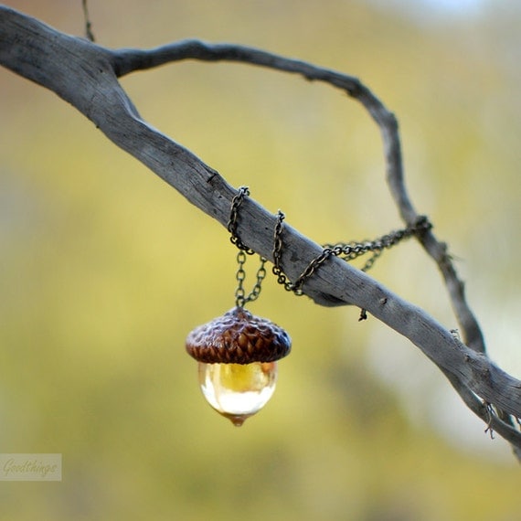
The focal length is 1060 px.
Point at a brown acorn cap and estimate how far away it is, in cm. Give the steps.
Location: (238, 339)
Endpoints: (186, 342), (290, 338)
Apparent span = sqrt((290 - 186)^2 + (342 - 338)^2) = 104 px
Physical span ≈ 2.3 cm
Distance from the camera = focal length * physical span / apparent span = 1060 * 2.3 / 104 = 23.4 cm
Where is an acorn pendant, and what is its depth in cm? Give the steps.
Location: (238, 361)
Endpoints: (234, 424), (241, 307)
Apparent span = sqrt((241 - 234)^2 + (424 - 307)^2) = 117 px
Physical span ≈ 2.6 cm
Distance from the camera = focal length * physical span / apparent span = 1060 * 2.6 / 117 = 23.6 cm
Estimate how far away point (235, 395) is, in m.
0.23
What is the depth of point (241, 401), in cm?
23.5
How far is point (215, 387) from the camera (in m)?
0.23
